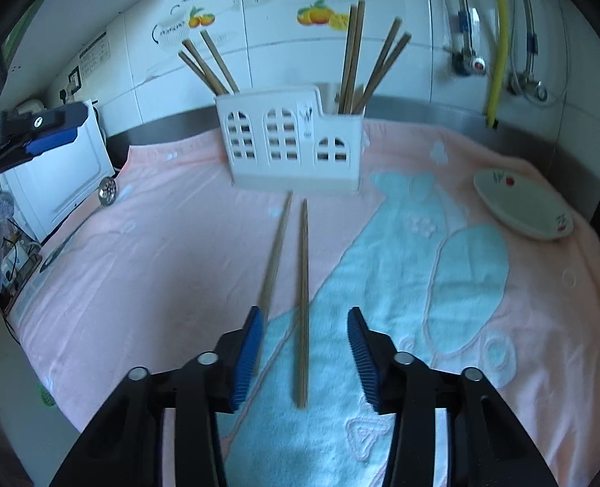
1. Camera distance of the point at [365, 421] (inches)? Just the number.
4.6
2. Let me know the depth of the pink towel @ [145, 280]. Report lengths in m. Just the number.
0.223
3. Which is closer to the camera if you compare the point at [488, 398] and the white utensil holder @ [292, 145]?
point at [488, 398]
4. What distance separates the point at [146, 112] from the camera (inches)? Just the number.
18.1
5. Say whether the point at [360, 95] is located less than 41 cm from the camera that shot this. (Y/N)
Y
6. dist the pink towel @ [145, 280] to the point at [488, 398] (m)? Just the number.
0.287
